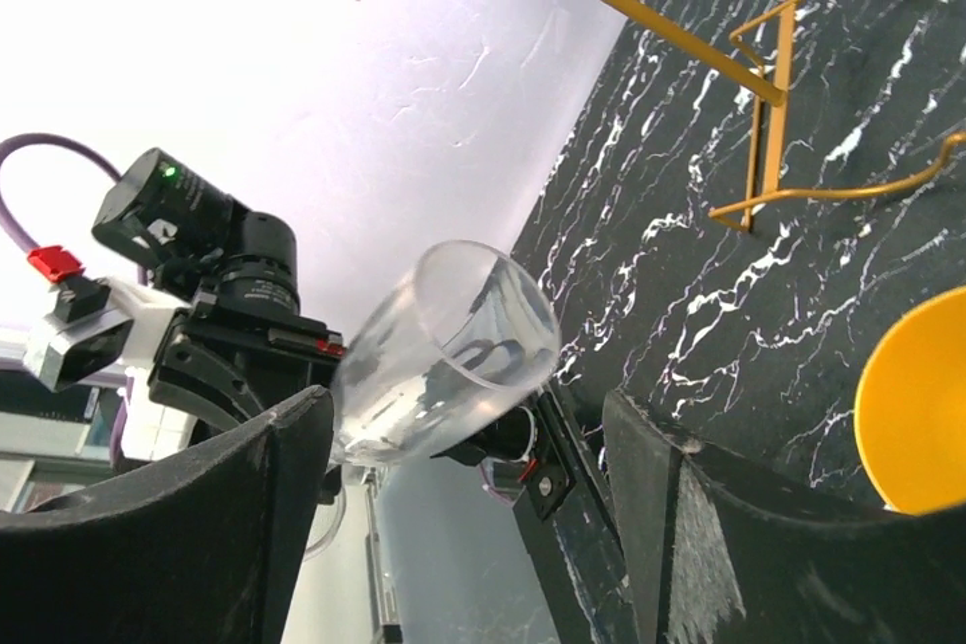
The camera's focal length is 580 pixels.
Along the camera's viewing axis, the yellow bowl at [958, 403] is 209 mm out.
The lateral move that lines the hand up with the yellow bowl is 177 mm right.
